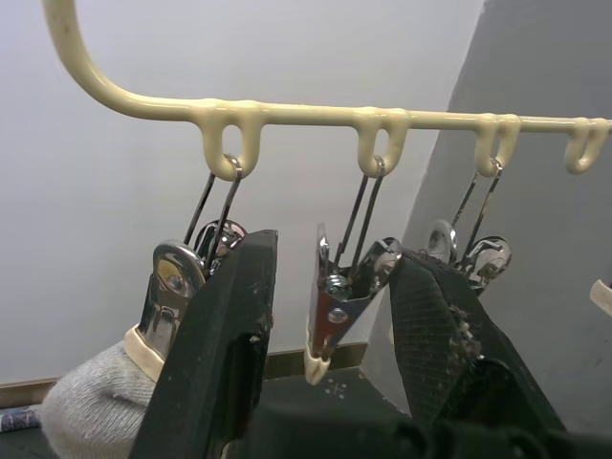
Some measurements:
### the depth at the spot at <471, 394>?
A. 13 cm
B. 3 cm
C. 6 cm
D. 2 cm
C

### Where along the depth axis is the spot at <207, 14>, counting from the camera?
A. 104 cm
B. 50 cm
B

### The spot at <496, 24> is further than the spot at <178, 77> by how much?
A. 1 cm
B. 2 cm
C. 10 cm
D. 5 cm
C

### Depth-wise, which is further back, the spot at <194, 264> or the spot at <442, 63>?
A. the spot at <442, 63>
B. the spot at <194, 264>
A

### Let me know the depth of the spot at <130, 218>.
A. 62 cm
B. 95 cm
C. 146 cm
A

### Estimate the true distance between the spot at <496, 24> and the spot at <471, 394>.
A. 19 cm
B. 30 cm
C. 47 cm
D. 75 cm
D

